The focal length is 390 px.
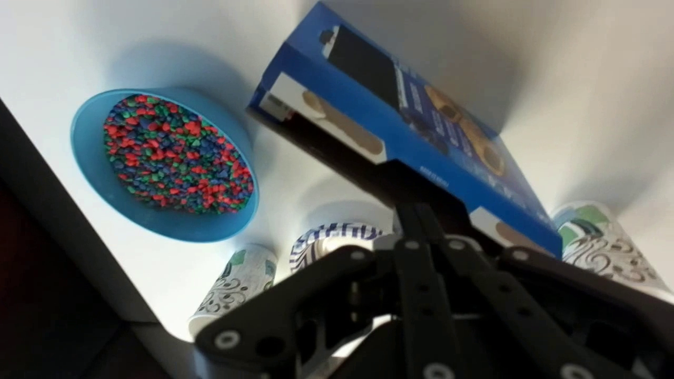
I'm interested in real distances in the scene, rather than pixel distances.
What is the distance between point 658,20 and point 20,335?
1.340m

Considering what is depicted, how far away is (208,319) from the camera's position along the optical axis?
0.447 meters

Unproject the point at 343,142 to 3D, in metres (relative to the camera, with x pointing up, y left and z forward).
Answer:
(0.024, -0.002, 0.189)

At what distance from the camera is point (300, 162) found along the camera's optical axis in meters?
0.408

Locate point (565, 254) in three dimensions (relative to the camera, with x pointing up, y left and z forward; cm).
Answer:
(-5.8, -20.6, 35.3)

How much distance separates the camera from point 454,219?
0.217 metres

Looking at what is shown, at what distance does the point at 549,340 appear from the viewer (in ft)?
0.253

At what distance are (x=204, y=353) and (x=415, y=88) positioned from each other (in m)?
0.241

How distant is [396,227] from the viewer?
0.151 m

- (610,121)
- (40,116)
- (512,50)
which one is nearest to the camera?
(512,50)

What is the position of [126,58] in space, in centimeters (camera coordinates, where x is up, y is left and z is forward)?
(12.3, 19.8, 36.0)

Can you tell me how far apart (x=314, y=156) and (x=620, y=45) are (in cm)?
26.0

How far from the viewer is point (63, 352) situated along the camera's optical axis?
108.4 cm

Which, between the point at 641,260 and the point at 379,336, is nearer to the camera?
the point at 379,336

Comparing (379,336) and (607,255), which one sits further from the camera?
(607,255)

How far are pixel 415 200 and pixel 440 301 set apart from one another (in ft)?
0.398

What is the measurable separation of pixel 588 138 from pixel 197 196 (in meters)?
0.377

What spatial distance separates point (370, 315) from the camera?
0.124 metres

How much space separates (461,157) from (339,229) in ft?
0.680

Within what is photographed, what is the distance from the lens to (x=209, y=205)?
0.410 metres

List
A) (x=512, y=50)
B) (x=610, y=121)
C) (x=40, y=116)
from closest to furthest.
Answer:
(x=512, y=50) → (x=610, y=121) → (x=40, y=116)

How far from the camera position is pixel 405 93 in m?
0.249
